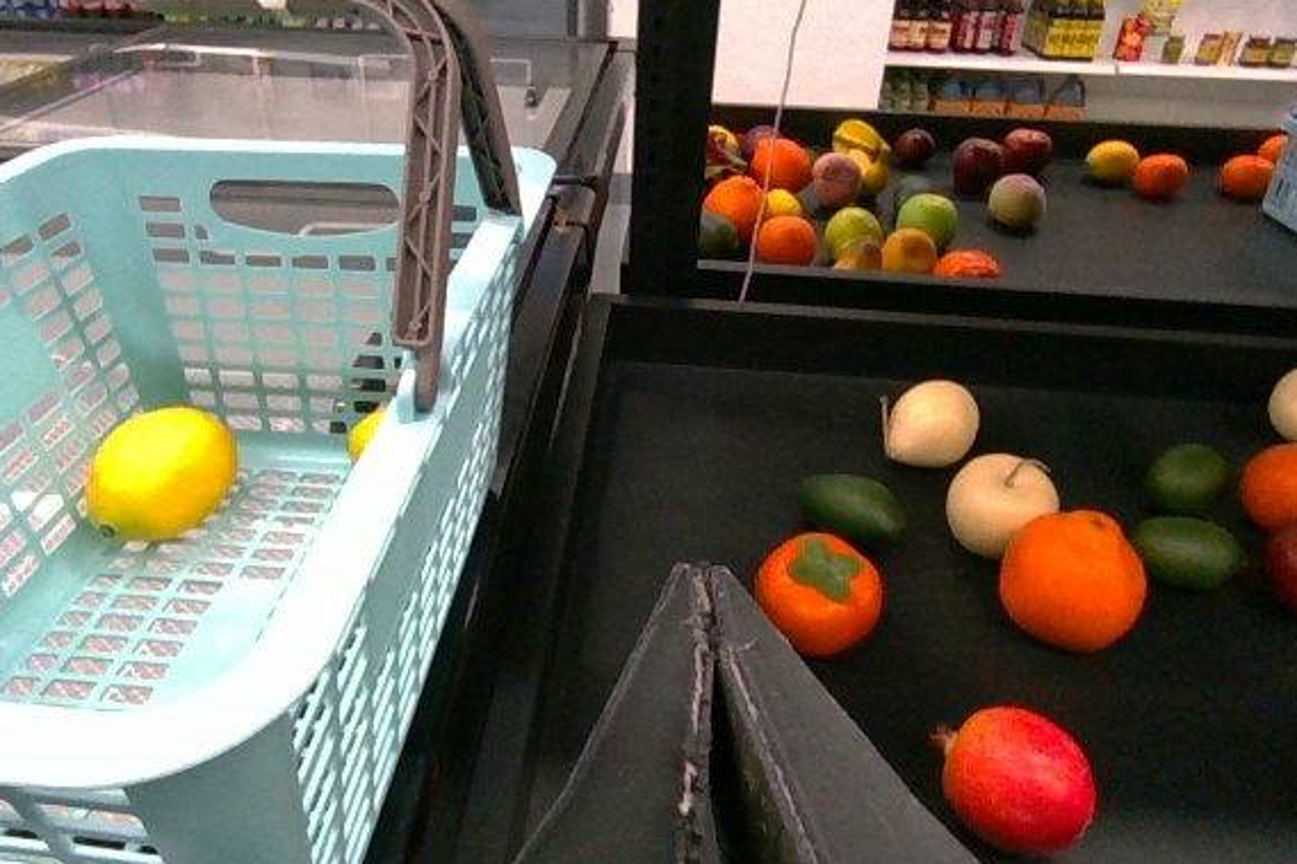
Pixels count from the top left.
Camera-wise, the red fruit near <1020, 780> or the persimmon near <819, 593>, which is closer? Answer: The red fruit is the nearer one.
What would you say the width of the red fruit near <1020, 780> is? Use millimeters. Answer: About 79 mm across.
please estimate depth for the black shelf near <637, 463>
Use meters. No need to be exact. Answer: Approximately 0.83 m.
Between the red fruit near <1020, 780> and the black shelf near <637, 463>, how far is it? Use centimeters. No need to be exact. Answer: The distance is about 42 cm.
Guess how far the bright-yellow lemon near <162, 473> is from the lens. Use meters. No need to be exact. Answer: The camera is 0.46 m from the bright-yellow lemon near <162, 473>.
